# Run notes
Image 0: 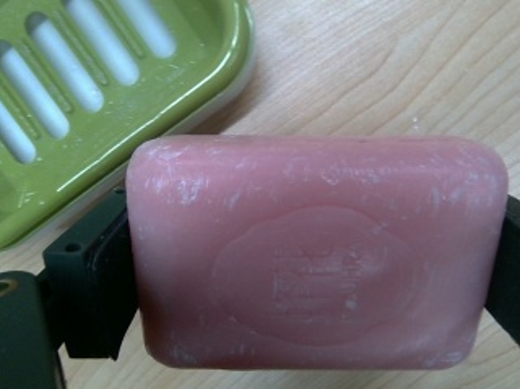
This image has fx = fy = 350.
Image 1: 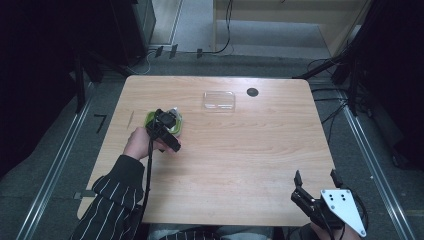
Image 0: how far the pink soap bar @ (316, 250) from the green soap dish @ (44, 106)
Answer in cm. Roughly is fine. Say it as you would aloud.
twelve centimetres
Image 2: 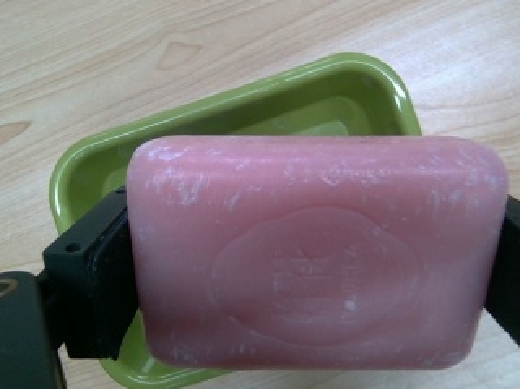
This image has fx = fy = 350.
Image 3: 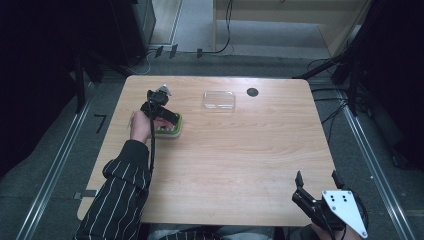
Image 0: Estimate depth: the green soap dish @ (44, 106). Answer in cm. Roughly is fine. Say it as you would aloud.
fourteen centimetres
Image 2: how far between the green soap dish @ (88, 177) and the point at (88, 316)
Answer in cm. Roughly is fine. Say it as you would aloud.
eight centimetres
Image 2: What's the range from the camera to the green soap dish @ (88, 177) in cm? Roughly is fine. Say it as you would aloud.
thirteen centimetres
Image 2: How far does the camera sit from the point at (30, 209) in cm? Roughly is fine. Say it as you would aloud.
sixteen centimetres
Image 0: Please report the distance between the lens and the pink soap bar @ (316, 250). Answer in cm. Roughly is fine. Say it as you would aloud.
seven centimetres
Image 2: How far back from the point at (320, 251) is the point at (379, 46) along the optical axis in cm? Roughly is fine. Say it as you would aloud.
eight centimetres
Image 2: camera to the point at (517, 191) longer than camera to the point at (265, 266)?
yes
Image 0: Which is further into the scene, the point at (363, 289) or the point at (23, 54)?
the point at (23, 54)
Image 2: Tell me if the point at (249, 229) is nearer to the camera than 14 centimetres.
yes
